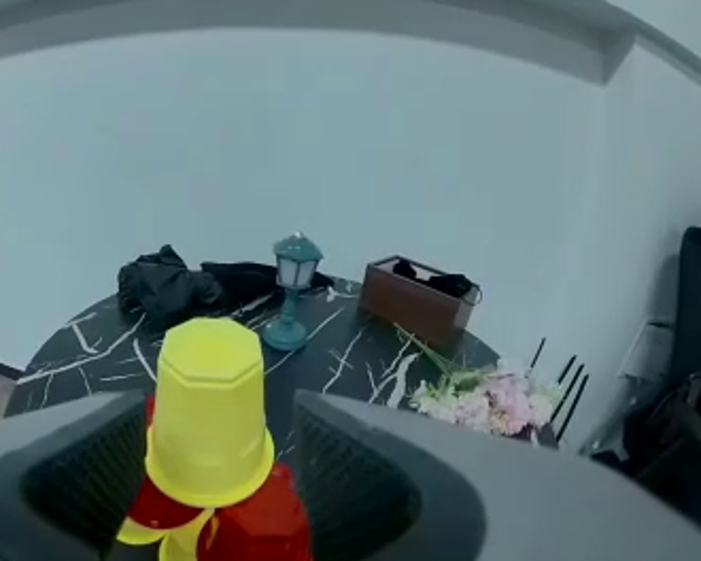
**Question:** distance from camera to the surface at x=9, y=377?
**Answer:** 85.3 centimeters from the camera.

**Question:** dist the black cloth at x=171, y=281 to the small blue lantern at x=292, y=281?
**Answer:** I get 23.3 centimeters.

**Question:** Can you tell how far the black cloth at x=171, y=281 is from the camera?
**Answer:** The black cloth at x=171, y=281 sits about 51.5 centimeters away.

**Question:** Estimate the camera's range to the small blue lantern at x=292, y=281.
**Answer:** Close to 48.7 centimeters.

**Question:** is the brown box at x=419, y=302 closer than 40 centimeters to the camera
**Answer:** no

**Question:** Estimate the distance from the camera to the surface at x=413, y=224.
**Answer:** Somewhere near 86.4 centimeters.

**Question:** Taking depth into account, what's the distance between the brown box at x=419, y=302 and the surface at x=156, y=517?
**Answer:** It comes to 55.1 centimeters.

